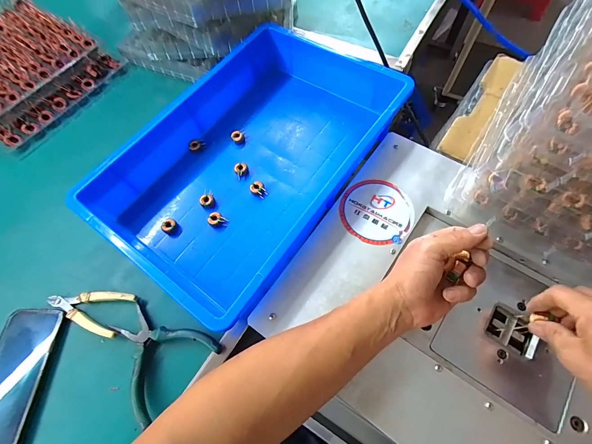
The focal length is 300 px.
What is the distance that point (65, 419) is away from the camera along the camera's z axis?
1.128 feet

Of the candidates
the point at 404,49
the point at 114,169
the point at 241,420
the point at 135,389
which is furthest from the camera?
the point at 404,49

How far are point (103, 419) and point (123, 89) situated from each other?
0.609 metres

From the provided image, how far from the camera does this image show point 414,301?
29.7 centimetres

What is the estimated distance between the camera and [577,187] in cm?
30.3

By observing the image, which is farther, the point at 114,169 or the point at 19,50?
the point at 19,50

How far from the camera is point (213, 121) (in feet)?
1.683

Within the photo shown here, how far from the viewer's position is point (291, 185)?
46.9 cm

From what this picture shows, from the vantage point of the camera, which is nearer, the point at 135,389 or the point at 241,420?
the point at 241,420

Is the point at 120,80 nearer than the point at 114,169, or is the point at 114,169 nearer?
the point at 114,169

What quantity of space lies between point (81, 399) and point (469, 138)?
0.623m

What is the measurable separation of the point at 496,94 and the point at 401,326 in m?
0.422

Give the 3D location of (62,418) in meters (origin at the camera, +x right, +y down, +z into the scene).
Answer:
(-0.272, 0.229, 0.344)

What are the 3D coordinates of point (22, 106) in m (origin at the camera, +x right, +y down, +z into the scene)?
(-0.513, -0.217, 0.554)

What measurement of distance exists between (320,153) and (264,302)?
10.31 inches

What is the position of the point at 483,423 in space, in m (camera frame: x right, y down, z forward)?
(0.187, 0.201, 0.295)

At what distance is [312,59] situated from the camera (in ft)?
1.703

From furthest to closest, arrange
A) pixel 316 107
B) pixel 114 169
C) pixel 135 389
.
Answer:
pixel 316 107 → pixel 114 169 → pixel 135 389

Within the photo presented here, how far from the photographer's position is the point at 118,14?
615mm

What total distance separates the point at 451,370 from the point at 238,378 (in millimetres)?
233

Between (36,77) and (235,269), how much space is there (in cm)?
54.9

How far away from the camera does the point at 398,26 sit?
2.074ft

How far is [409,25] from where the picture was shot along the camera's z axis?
633 millimetres
